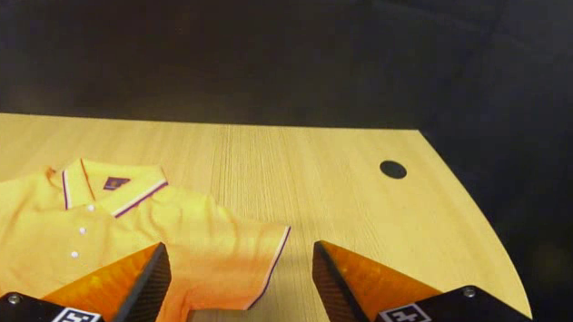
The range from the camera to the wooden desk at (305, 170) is 48.5 cm.
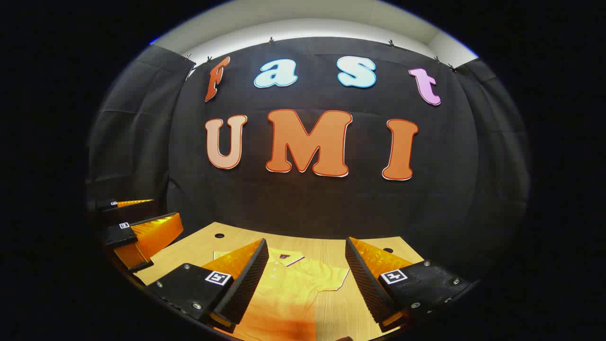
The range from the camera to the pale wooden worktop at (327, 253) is 57.4 cm.
